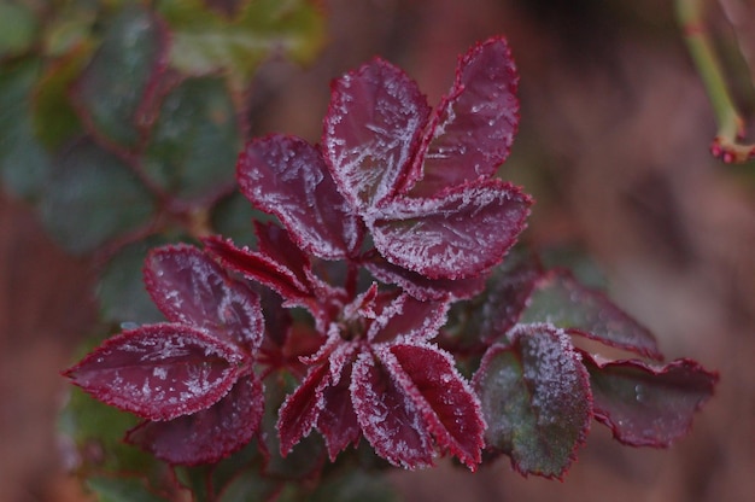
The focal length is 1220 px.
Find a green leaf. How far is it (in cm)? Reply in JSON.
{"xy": [536, 400], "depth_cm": 20.9}
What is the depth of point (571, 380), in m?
0.203
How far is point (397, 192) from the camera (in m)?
0.202
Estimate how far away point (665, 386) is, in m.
0.214
